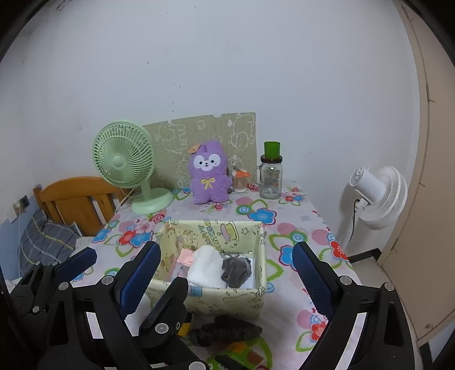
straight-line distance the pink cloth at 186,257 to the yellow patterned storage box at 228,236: 10 cm
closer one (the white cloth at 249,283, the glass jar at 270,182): the white cloth
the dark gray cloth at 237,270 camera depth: 27 cm
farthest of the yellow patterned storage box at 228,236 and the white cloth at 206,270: the yellow patterned storage box
